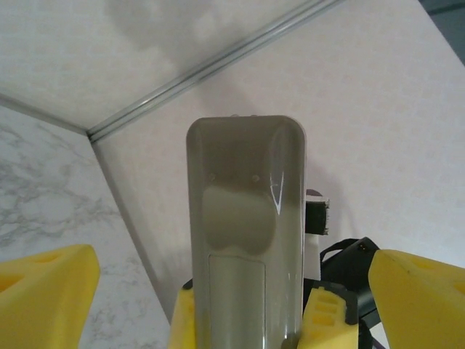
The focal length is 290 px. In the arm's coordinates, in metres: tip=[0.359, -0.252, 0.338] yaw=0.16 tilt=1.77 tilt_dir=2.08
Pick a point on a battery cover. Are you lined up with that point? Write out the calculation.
Battery cover: at (246, 291)
Spot straight below the gripper: left of the picture
Gap right in the picture ≈ 0.019 m
Gap up in the picture ≈ 0.014 m
Picture right, in the arm's axes = (cos(yaw), sin(yaw)) = (cos(0.16), sin(0.16)) = (0.987, 0.159)
Picture up, in the arm's axes = (-sin(yaw), cos(yaw)) = (-0.159, 0.987)
Move = gap right × picture right + gap up × picture up = 0.019 × (0.987, 0.159) + 0.014 × (-0.159, 0.987) = (0.017, 0.017) m
Goal = tip + move = (0.359, -0.252) + (0.017, 0.017) = (0.376, -0.235) m
Length of the move = √(0.017² + 0.017²) = 0.024 m
Lined up (within 0.02 m)? 0.024 ≥ 0.02, so no
